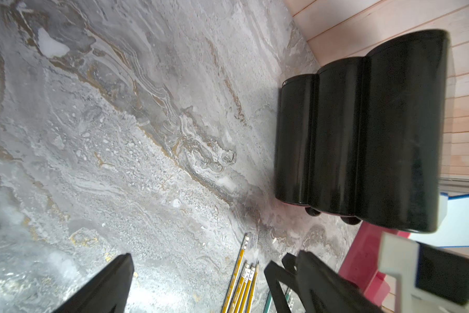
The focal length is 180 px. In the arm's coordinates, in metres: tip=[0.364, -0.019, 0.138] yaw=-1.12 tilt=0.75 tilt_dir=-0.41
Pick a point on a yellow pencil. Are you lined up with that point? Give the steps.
Yellow pencil: pixel (237, 274)
Where the gripper would land if lowered vertically: (150, 207)
Gap right in the picture ≈ 0.131 m
Gap up in the picture ≈ -0.119 m
Picture right, in the arm's axes = (cos(yaw), sin(yaw)) = (cos(-1.12), sin(-1.12)) = (0.436, -0.900)
Picture up, in the arm's axes = (-sin(yaw), cos(yaw)) = (0.900, 0.436)
Move = gap right · picture right + gap up · picture up = 0.131 · (0.436, -0.900) + (-0.119) · (0.900, 0.436) = (-0.050, -0.170) m
Target = tip + move = (0.364, -0.019) + (-0.050, -0.170) = (0.314, -0.189) m
Length of the move = √((-0.050)² + (-0.170)²) = 0.177 m
Lined up (within 0.02 m)? 0.177 ≥ 0.02, so no
